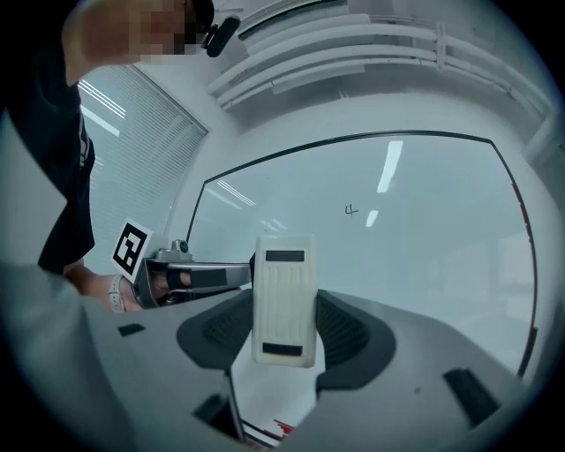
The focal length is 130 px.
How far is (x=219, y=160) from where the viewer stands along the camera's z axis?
1067mm

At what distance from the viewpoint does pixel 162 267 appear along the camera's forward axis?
125 millimetres

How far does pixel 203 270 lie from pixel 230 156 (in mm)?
1321

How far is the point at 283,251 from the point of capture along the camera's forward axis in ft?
0.324

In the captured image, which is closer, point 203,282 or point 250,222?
point 203,282

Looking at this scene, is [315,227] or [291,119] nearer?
[315,227]

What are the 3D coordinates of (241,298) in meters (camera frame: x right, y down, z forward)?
(-0.029, 0.051, 0.082)

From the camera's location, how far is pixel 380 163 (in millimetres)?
261

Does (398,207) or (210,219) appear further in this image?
(210,219)

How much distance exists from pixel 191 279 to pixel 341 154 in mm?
402

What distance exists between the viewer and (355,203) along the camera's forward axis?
265mm

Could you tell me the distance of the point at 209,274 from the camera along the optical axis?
132mm

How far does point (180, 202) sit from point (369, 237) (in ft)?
3.463

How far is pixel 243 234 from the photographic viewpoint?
37.3 cm

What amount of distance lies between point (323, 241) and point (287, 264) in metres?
0.193

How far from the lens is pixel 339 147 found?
322 millimetres

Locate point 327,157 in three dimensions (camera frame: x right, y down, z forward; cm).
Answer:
(12.1, -18.2, 32.9)

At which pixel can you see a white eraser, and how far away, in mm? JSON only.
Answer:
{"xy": [285, 298], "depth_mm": 87}
